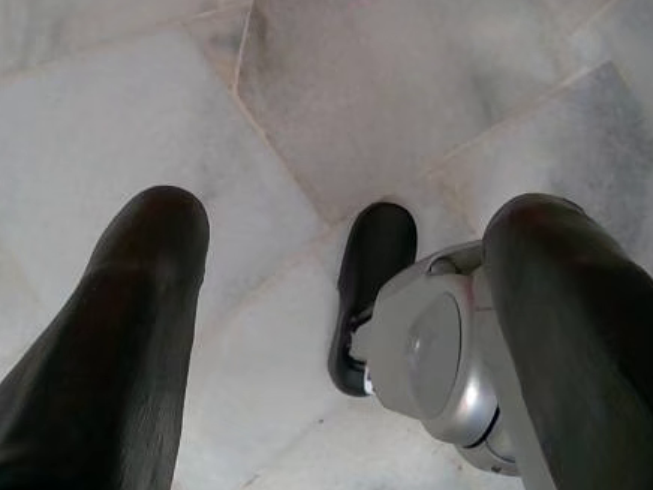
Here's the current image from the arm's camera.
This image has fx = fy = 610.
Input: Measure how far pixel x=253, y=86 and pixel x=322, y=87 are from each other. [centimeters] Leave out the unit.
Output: 7.1
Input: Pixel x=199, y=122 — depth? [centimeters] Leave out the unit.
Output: 61.9
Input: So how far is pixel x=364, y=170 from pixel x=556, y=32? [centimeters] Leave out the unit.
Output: 24.6
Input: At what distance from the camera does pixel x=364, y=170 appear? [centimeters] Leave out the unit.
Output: 63.0
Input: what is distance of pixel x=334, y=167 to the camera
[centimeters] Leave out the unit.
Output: 62.8
